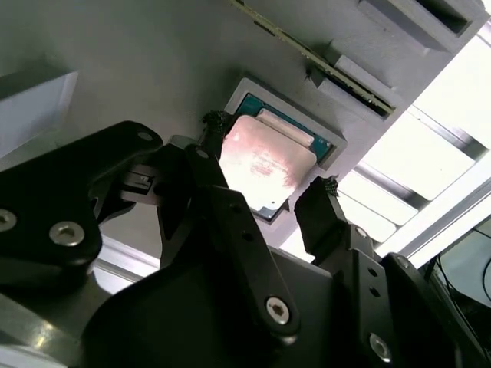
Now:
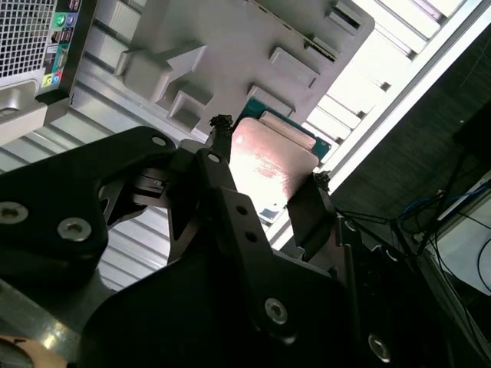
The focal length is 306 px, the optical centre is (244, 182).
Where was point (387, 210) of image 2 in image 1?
hidden
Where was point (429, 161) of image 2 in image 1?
hidden
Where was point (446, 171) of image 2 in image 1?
hidden
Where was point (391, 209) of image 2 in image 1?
hidden
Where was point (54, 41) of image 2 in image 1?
out of view
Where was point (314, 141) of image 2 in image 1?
moved
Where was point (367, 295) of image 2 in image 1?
on the gripper
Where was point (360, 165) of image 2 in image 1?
hidden
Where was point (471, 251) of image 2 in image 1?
[476, 265]
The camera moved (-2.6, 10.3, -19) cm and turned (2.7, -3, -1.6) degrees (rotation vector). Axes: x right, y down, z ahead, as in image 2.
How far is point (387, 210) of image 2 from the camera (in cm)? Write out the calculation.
Match in image 1: hidden, so can't triangulate
Depth ≈ 137.8 cm
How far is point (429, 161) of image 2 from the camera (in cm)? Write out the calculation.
Match in image 1: hidden, so can't triangulate
Depth ≈ 124.9 cm
